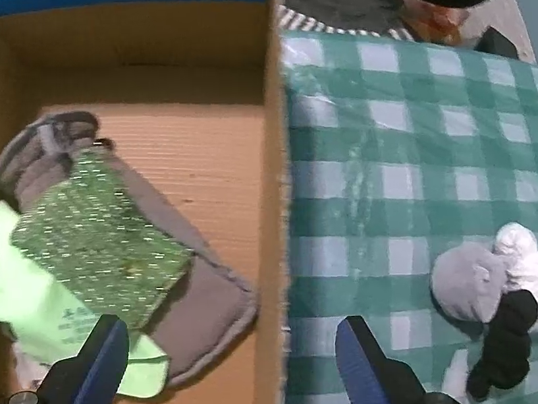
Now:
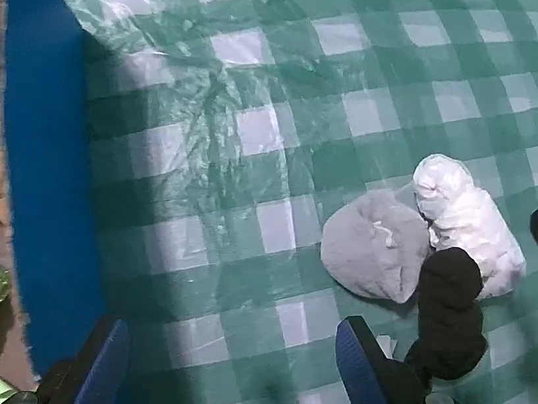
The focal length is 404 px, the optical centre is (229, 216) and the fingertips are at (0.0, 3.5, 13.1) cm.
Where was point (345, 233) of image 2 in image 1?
[452, 268]
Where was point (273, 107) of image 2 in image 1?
[409, 166]
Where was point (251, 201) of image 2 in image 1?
[385, 233]
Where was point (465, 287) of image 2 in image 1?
[526, 318]
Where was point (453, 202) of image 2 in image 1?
[523, 258]
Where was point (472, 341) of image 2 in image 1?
[523, 360]
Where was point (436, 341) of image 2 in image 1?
[497, 357]
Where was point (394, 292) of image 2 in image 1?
[483, 314]
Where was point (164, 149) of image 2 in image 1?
[327, 180]
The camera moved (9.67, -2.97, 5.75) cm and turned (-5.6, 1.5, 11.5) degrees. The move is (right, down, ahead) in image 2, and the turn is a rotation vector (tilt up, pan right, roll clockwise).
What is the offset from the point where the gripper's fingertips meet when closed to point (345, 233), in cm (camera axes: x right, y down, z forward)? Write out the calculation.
In image 1: (452, 268)
Lens distortion: too large to triangulate
Depth: about 20.6 cm
Right of the camera: about 6.1 cm
Down from the camera: about 0.9 cm
Offset = (right, down, depth) - fingertips = (6.1, 0.9, 20.6) - (0.0, 3.5, 13.1) = (6.1, -2.6, 7.5) cm
Between the fingers? no
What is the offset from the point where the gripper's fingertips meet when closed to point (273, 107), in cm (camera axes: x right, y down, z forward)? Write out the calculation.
In image 1: (409, 166)
Lens distortion: too large to triangulate
Depth: about 24.3 cm
Right of the camera: about 2.7 cm
Down from the camera: about -6.8 cm
Offset = (right, down, depth) - fingertips = (2.7, -6.8, 24.3) - (0.0, 3.5, 13.1) = (2.7, -10.3, 11.2) cm
Between the fingers? no
